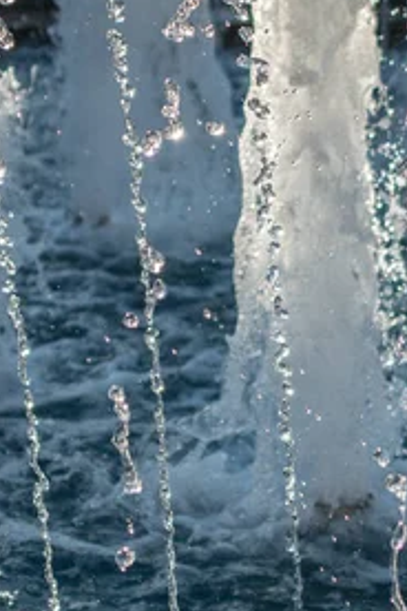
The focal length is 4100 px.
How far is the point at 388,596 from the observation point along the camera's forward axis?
10269 mm

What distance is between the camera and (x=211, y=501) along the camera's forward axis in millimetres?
11202

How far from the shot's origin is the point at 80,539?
10.9 m

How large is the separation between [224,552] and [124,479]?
90cm

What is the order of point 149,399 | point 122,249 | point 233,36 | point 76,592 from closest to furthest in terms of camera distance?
1. point 76,592
2. point 149,399
3. point 122,249
4. point 233,36

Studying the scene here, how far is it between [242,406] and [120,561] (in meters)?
1.30

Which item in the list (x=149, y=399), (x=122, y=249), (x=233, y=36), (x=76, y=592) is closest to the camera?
(x=76, y=592)

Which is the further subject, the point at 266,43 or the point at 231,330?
the point at 231,330

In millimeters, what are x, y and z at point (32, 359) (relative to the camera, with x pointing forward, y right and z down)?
(13356, -557, 176)

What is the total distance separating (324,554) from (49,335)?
10.7ft

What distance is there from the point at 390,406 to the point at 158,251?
4295mm

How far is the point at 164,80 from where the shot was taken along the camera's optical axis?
16438 millimetres

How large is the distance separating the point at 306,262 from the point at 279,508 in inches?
25.9

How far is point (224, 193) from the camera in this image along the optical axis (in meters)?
16.2

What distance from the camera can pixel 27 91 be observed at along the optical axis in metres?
19.5

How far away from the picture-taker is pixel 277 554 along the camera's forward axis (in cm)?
1067

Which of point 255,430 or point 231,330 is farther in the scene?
point 231,330

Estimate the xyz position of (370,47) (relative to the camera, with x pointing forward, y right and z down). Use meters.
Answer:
(11.23, 0.46, -0.71)

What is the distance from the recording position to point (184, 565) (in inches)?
416

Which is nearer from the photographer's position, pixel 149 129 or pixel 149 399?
pixel 149 399

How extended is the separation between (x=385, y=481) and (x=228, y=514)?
0.45 m

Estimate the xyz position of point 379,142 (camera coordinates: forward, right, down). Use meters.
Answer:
(18.34, 0.79, -0.73)

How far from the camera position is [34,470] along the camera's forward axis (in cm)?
1079
